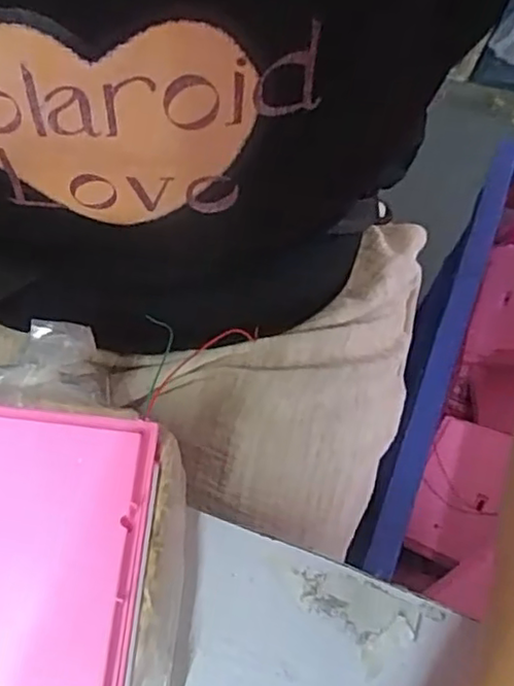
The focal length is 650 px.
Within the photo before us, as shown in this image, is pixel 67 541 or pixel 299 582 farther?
pixel 299 582

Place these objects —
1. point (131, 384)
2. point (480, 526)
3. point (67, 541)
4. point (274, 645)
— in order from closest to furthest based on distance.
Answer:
point (67, 541) < point (274, 645) < point (131, 384) < point (480, 526)

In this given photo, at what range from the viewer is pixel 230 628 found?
0.27 meters

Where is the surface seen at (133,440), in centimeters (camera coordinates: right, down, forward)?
(-4.8, 3.8, 24.4)

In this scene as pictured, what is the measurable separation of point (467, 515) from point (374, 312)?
266 mm

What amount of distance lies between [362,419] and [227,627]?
0.574ft

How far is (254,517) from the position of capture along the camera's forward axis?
13.69 inches

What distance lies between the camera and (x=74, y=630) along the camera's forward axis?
0.21m

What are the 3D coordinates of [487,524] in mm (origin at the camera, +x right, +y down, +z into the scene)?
(191, 157, 597)

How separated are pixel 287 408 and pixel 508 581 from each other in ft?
0.55

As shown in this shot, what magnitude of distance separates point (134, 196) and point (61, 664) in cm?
16.9

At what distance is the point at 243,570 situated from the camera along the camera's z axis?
280 millimetres

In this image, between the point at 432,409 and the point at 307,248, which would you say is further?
the point at 432,409

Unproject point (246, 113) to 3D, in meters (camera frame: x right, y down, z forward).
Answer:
(-0.005, -0.074, 0.218)

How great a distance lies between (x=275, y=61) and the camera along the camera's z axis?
20.6cm

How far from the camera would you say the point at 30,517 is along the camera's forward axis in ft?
0.73

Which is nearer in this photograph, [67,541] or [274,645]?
[67,541]

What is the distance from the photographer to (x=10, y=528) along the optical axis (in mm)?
220

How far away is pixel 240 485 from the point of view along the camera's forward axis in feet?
1.17

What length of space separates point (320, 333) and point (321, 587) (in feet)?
0.54

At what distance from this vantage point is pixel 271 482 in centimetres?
35.9

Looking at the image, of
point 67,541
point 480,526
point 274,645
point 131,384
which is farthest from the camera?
point 480,526
